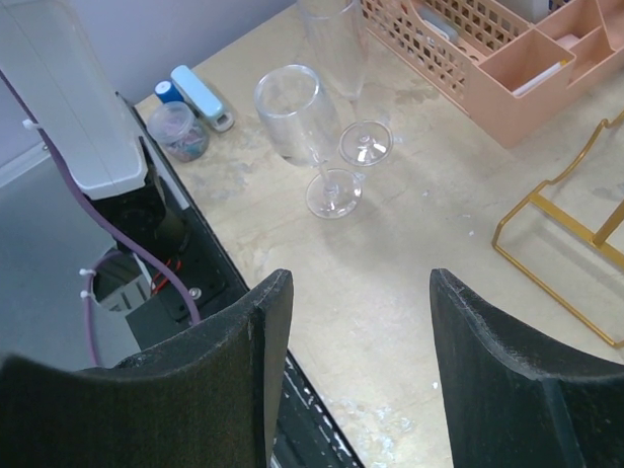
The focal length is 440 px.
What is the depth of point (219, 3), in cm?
66.4
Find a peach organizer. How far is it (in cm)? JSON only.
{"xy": [592, 34], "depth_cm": 49.5}
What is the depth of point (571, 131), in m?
0.52
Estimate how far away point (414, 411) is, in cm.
41.5
